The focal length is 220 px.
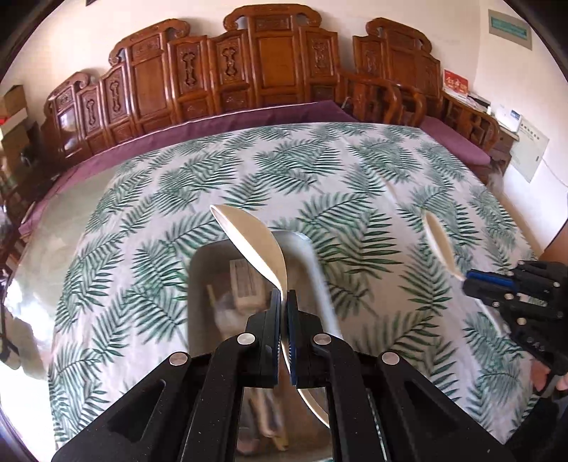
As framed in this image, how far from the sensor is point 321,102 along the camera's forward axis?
99.8 cm

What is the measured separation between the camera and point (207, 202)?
336 mm

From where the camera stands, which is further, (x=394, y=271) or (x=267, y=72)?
(x=267, y=72)

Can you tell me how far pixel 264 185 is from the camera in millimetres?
358

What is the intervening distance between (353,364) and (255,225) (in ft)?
0.318

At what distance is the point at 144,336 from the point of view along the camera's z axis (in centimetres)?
19.8

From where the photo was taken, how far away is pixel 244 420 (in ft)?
0.488

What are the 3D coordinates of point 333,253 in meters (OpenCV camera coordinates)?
(0.061, 0.014, 0.266)

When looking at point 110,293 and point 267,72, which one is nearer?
point 110,293

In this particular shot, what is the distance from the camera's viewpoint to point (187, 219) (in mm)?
313

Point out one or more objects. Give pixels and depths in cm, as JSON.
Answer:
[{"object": "cream plastic spoon", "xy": [249, 242], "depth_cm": 12.8}, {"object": "oblong grey box", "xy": [318, 277], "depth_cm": 19.8}]

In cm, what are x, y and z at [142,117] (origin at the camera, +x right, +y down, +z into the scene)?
(-79.2, -70.1, 89.0)

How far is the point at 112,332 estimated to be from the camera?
0.641 ft

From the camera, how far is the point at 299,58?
0.850 metres

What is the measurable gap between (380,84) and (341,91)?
0.407 metres

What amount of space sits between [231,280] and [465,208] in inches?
17.29

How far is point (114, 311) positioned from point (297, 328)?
0.269 metres

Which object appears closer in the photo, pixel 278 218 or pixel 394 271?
pixel 394 271
